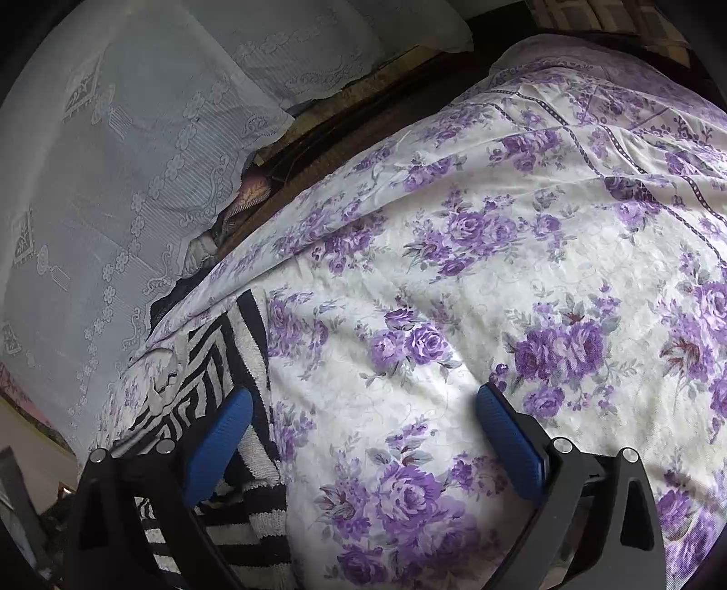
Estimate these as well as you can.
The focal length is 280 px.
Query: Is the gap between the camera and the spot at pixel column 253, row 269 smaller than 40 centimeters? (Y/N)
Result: Y.
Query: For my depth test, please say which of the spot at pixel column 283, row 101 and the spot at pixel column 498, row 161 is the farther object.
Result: spot at pixel column 283, row 101
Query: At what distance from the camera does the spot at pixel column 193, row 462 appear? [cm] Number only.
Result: 6.0
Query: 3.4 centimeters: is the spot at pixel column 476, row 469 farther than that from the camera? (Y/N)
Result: Y.
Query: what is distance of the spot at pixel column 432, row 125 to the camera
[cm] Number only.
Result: 21.4
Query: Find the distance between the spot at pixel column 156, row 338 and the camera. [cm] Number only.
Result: 38.7
